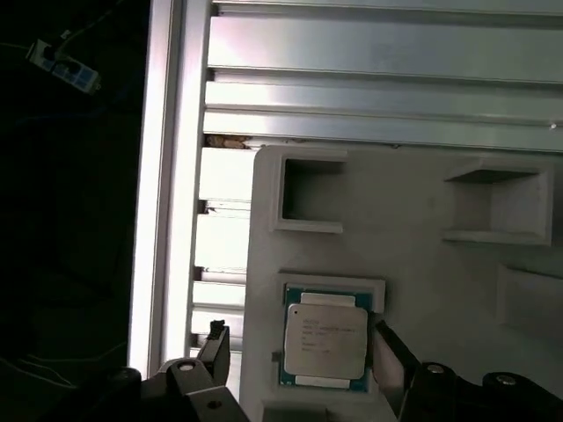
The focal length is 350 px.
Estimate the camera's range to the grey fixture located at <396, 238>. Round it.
approx. 0.20 meters
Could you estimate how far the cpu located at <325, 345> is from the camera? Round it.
approx. 0.18 meters
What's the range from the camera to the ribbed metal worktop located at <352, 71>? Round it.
approx. 0.20 meters
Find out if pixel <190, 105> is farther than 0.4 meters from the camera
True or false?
false
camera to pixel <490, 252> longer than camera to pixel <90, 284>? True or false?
false
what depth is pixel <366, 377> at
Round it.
approx. 0.18 meters
